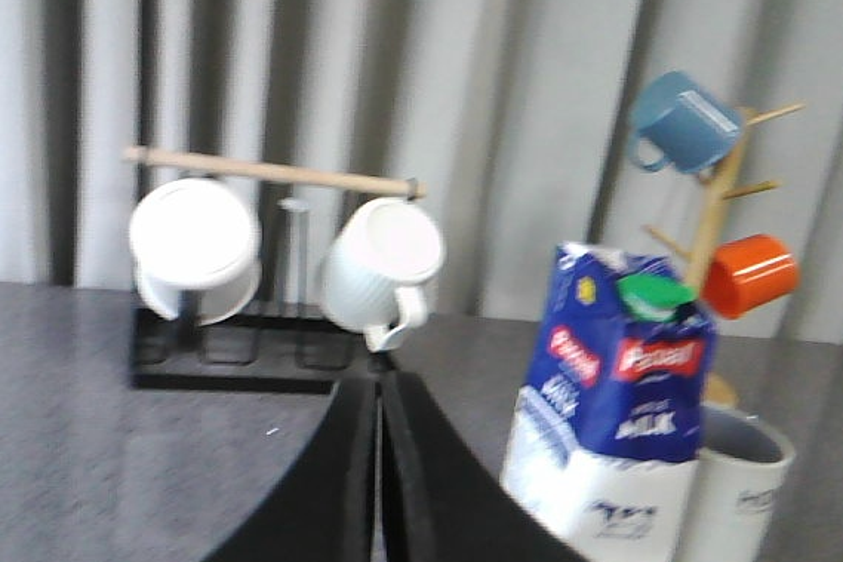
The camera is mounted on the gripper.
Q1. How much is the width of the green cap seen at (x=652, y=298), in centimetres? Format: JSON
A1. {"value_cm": 3.8}

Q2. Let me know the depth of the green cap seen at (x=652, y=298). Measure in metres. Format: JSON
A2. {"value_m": 0.352}

